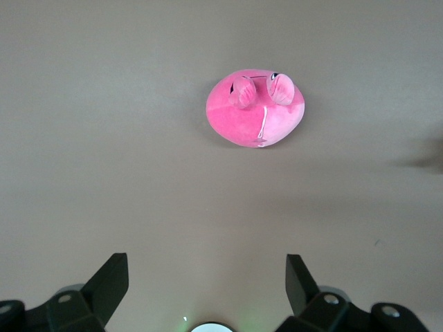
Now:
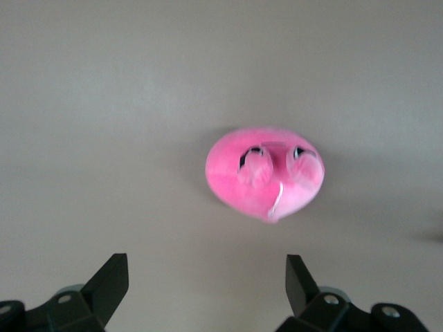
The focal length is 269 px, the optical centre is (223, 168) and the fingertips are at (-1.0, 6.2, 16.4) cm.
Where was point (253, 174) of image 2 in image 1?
[239, 93]
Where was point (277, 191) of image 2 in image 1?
[263, 114]
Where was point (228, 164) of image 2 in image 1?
[222, 97]
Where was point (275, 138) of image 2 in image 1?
[259, 73]
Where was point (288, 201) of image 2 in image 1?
[273, 123]
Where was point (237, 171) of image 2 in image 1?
[228, 97]
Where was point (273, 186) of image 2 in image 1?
[258, 110]
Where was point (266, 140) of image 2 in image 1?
[251, 75]
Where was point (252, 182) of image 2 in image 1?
[239, 100]
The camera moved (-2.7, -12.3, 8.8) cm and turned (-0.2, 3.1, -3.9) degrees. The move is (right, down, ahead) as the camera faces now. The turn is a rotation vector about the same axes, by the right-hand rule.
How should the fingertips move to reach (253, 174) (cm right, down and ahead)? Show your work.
Same point in image 1: (239, 93)
Lens distortion: small
With the camera's turn undone = (239, 93) rotated by (0.2, -3.1, 3.9) degrees = (230, 93)
Shift in y = 93 - 174 = -81 px
Pixels from centre = 93 - 168 = -75 px
Depth = (focal length * move down - pixels from centre * move ahead) / shift = (269 * (-12.3) - (-75) * 8.8) / (-81) = (-3308.7 - (-660)) / (-81) = -2648.7 / (-81) = 32.7 cm
Right of the camera = (x - centre x) * depth / focal length = (253 - 223) * 32.7 / 269 = 3.6 cm
Down from the camera = (y - centre y) * depth / focal length = (174 - 168) * 32.7 / 269 = 0.7 cm
Offset = (right, down, depth) - fingertips = (3.6, 0.7, 32.7) - (-1.0, 6.2, 16.4) = (4.6, -5.5, 16.3) cm
Between the fingers? no
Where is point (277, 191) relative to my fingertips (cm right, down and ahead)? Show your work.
Same point in image 1: (263, 114)
Lens distortion: small
With the camera's turn undone = (263, 114) rotated by (0.2, -3.1, 3.9) degrees = (252, 116)
Shift in y = 116 - 191 = -75 px
Pixels from centre = 116 - 168 = -52 px
Depth = (focal length * move down - pixels from centre * move ahead) / shift = (269 * (-12.3) - (-52) * 8.8) / (-75) = (-3308.7 - (-457.6)) / (-75) = -2851.1 / (-75) = 38.0 cm
Right of the camera = (x - centre x) * depth / focal length = (277 - 223) * 38.0 / 269 = 7.6 cm
Down from the camera = (y - centre y) * depth / focal length = (191 - 168) * 38.0 / 269 = 3.2 cm
Offset = (right, down, depth) - fingertips = (7.6, 3.2, 38.0) - (-1.0, 6.2, 16.4) = (8.6, -3.0, 21.6) cm
Between the fingers? no
